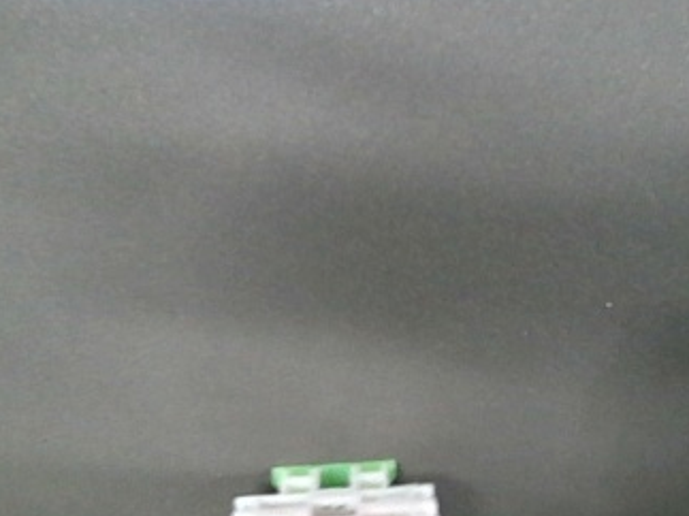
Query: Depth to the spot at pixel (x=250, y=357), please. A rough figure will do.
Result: 15 cm
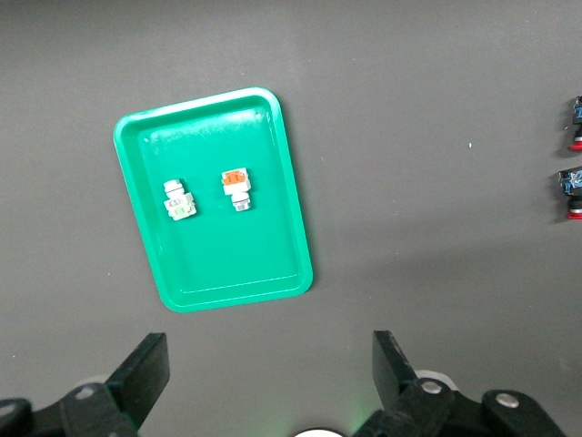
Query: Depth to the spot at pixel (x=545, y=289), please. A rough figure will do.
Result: 58 cm
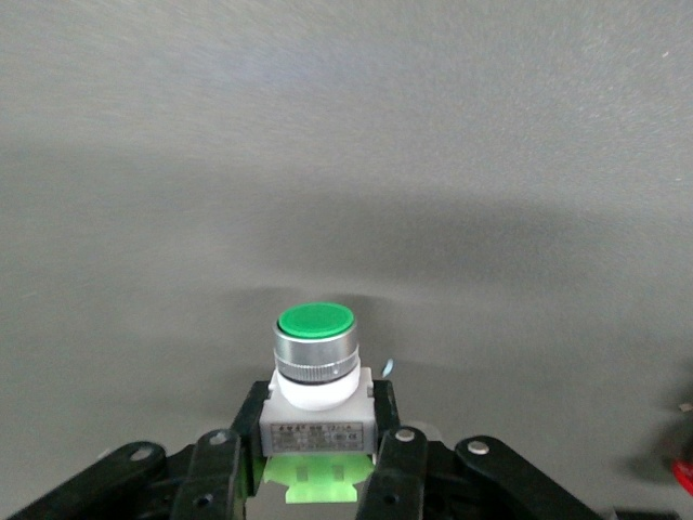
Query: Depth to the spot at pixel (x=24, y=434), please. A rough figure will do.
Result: 20 cm
